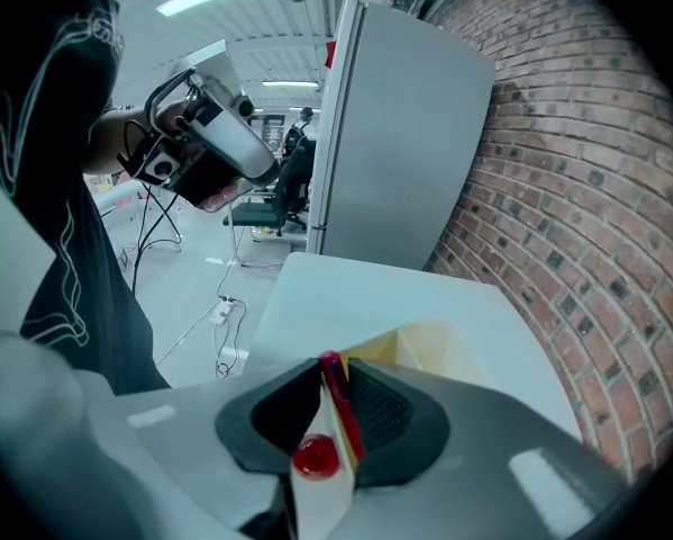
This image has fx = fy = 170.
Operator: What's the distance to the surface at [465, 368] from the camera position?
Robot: From the viewpoint of this photo, the surface at [465, 368] is 0.197 m away.
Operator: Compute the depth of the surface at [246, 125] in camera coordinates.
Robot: Measured from the camera, the surface at [246, 125] is 0.087 m away.
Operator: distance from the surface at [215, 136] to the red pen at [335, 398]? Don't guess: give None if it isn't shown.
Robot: In the real scene, the surface at [215, 136] and the red pen at [335, 398] are separated by 0.194 m, point to point.
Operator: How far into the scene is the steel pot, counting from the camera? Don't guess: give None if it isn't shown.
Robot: None
